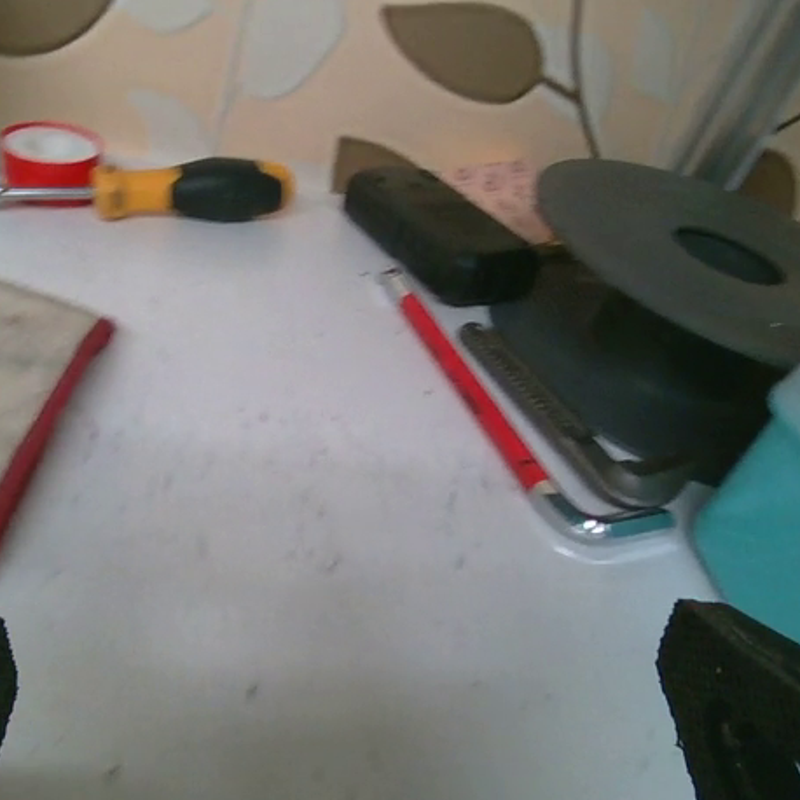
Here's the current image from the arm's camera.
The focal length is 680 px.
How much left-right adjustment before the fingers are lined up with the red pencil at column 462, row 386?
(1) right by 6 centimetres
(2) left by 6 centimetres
(1) right by 6 centimetres
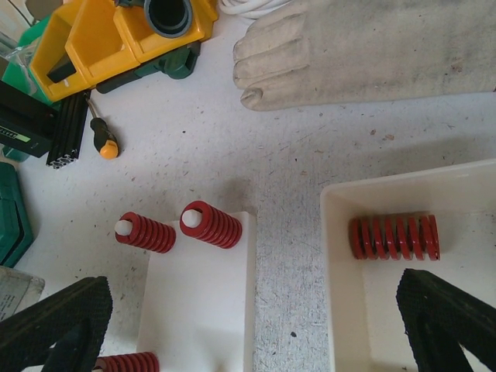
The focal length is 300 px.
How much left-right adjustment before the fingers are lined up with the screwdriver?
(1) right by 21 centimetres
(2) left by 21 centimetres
(2) left by 21 centimetres
